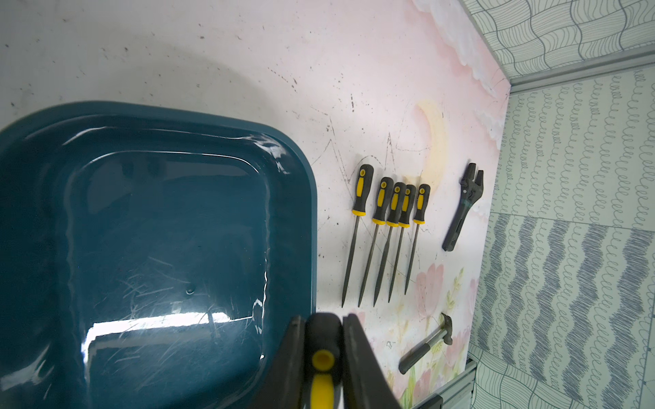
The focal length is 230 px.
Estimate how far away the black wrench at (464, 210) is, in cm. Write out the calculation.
Real span ≈ 16.3 cm
Edge pixels: (454, 247), (476, 169)
Span in the image = sqrt((476 - 454)^2 + (247 - 169)^2) = 81 px
Depth = focal length * real span / span in the image = 230 * 16.3 / 81 = 46.3 cm
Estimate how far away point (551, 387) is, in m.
0.525
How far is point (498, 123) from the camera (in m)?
0.580
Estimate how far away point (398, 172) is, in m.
0.353
